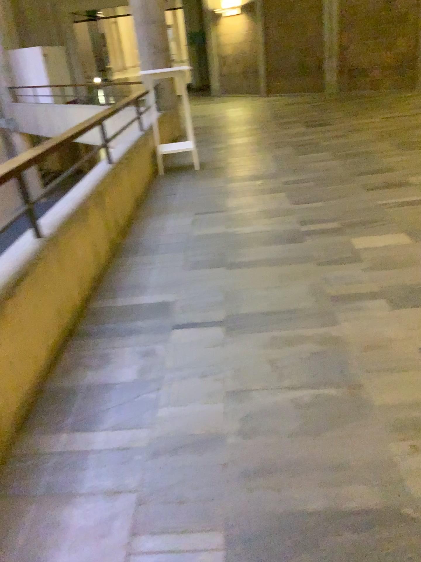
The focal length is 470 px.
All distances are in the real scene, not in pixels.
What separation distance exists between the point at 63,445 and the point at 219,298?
1283 mm

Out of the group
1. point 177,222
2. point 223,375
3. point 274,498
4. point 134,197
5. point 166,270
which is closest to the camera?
point 274,498

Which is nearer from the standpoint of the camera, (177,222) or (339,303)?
(339,303)

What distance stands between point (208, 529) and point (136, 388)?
814 millimetres

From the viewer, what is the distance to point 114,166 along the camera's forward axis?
4.07 metres

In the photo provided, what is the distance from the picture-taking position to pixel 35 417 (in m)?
2.07

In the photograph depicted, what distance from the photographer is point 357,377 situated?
2068 millimetres

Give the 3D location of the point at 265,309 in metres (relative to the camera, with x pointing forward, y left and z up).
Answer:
(2.68, -0.32, -0.20)

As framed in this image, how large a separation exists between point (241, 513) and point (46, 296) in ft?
4.87

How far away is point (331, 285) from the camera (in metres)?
2.84

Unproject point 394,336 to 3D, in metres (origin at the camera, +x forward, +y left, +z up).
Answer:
(2.29, -0.91, -0.30)

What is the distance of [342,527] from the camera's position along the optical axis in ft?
4.78

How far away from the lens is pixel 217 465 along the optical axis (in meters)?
1.73

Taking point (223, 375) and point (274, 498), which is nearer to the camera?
point (274, 498)

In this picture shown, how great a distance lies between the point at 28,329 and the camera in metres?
2.25

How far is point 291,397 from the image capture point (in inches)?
79.2

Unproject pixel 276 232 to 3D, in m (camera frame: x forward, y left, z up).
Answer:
(3.71, -0.53, 0.34)

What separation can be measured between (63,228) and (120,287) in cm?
57

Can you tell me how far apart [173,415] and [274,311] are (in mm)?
919

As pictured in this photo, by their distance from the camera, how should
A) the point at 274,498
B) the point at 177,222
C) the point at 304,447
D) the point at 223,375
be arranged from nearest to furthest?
1. the point at 274,498
2. the point at 304,447
3. the point at 223,375
4. the point at 177,222

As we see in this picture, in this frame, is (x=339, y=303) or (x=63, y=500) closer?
(x=63, y=500)

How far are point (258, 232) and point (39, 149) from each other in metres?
1.83

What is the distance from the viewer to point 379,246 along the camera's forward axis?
3.26m
